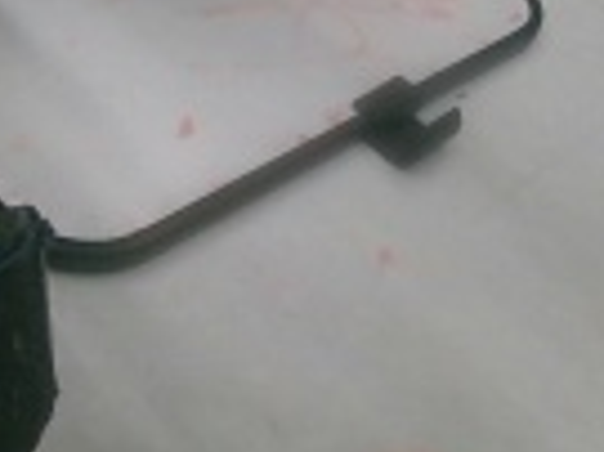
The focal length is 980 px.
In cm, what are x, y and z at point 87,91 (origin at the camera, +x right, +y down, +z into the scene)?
(-4.3, -2.7, 19.6)

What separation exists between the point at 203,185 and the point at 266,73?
3.8cm

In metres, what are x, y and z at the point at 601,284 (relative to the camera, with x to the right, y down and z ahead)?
(0.062, 0.012, 0.202)

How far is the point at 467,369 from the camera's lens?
0.178 meters

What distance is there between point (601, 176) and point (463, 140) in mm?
34

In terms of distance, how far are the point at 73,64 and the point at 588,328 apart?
0.117 meters

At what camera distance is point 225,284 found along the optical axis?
0.176 metres

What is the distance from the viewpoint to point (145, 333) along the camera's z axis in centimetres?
16.4

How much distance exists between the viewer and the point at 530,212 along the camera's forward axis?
0.211m

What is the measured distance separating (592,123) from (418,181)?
0.057 m

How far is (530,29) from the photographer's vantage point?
25.2cm

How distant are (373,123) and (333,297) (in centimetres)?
4.9

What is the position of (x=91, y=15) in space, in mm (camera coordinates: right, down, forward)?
(-46, -46, 211)

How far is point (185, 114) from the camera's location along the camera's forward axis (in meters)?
0.199

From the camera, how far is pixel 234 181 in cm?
19.0

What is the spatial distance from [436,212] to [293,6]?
65 millimetres

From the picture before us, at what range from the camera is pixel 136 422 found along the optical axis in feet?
0.502

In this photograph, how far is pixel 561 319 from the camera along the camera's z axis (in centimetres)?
19.2
